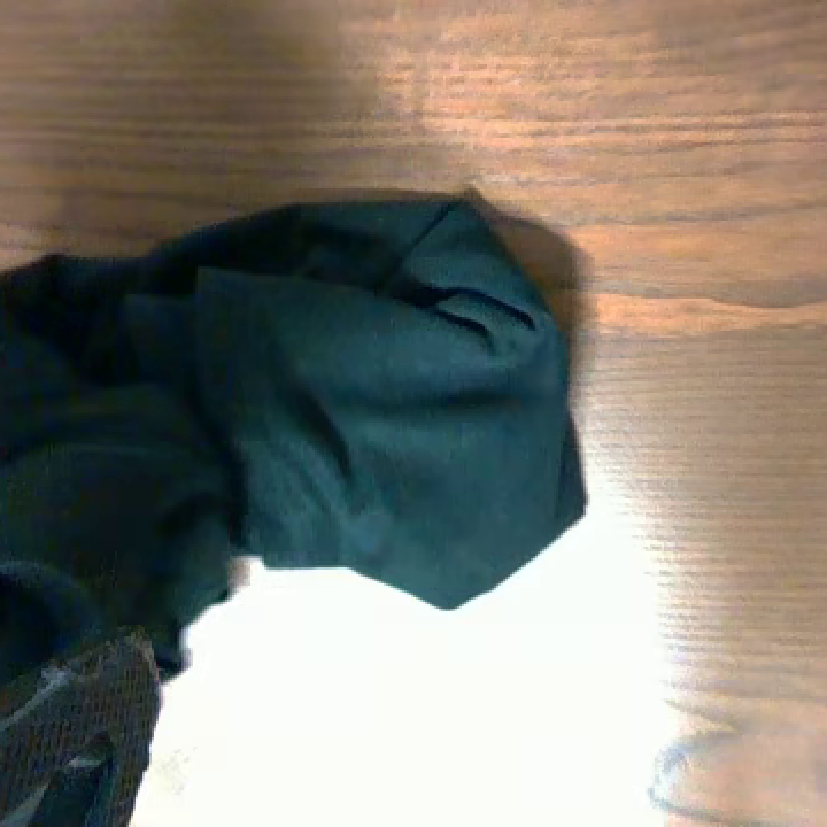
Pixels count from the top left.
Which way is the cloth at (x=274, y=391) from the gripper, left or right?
left
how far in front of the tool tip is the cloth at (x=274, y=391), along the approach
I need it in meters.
0.205
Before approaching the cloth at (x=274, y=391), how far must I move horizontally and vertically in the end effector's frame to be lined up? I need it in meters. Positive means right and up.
[-0.098, -0.047]
